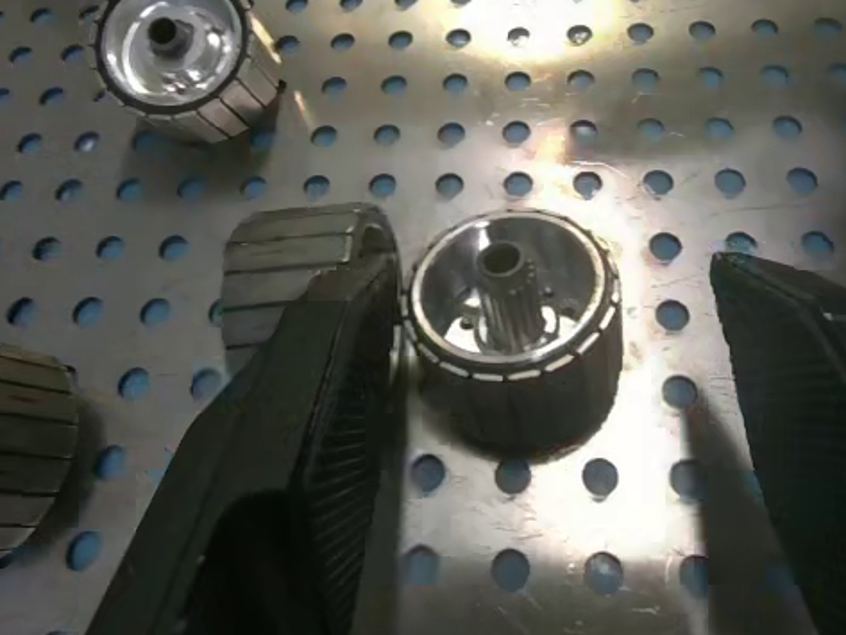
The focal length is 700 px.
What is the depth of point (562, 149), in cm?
15.2
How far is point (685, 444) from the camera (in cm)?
11.8
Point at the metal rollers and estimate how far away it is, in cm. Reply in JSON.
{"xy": [508, 319], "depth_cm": 10.3}
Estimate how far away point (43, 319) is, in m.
0.141
